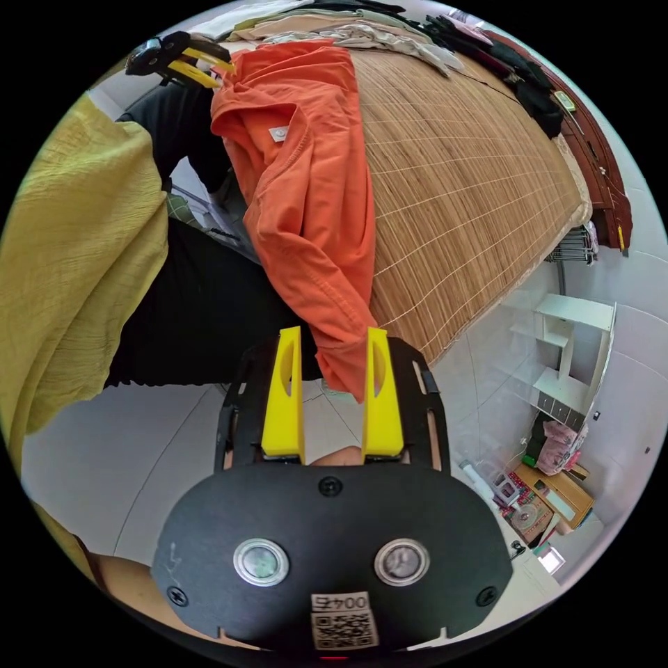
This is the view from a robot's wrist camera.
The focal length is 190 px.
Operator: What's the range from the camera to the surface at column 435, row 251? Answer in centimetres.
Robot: About 32.9 centimetres
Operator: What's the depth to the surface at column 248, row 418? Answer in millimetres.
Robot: About 68 millimetres
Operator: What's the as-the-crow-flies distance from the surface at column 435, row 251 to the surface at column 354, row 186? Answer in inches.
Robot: About 7.9 inches
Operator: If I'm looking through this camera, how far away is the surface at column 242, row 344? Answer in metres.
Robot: About 0.282 metres
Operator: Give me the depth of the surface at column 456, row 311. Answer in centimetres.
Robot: About 36.5 centimetres
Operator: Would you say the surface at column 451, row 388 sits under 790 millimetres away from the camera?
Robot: No
